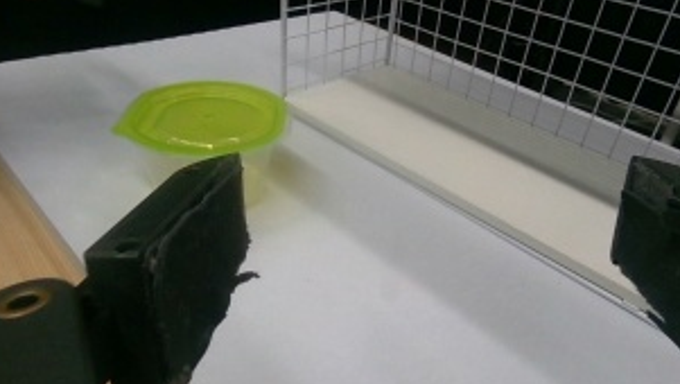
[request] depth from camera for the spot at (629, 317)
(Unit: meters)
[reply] Approximately 0.291 meters.
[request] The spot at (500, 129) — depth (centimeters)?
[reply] Approximately 44.6 centimeters.
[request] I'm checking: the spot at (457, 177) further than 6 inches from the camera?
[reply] Yes.
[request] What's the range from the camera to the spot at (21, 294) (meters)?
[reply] Approximately 0.067 meters.
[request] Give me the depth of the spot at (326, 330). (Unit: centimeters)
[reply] Approximately 27.6 centimeters.
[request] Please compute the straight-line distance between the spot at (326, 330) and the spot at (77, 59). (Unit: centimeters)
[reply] Approximately 43.4 centimeters.
